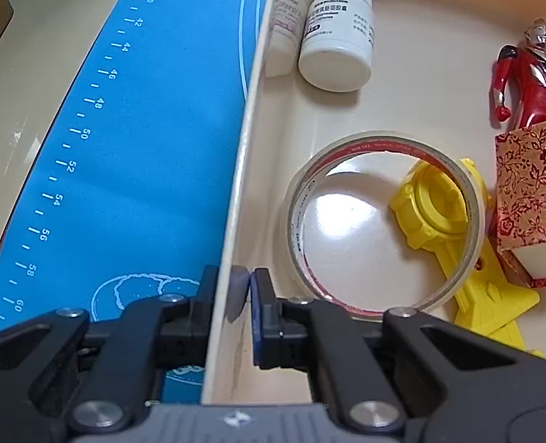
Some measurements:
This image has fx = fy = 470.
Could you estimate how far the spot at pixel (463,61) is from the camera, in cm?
26.3
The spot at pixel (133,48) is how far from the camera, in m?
0.255
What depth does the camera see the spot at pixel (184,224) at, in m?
0.227
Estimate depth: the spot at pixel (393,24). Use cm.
26.7
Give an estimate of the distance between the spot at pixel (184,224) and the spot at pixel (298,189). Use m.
0.061
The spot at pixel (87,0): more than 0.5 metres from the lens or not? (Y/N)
Y
